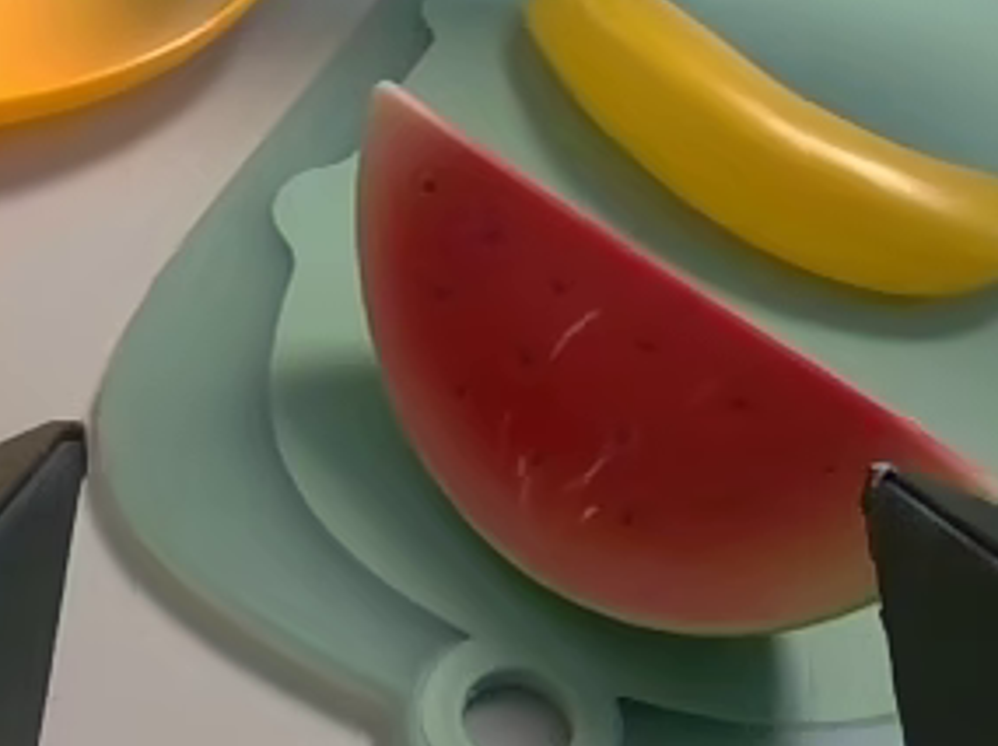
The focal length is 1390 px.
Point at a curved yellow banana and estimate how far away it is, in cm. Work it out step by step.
Pixel: (877, 215)
Edge pixels: (762, 246), (824, 109)
Size in pixels = sqrt((824 - 762)**2 + (246 - 109)**2) = 150 px
Actual size ~ 3.7 cm
Distance = focal length * actual size / size in pixels = 1390 * 3.7 / 150 = 34.3 cm
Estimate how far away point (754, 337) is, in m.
0.212
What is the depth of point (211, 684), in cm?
25.3
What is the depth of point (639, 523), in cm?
23.3
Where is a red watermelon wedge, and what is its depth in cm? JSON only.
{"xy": [667, 467], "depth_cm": 22.7}
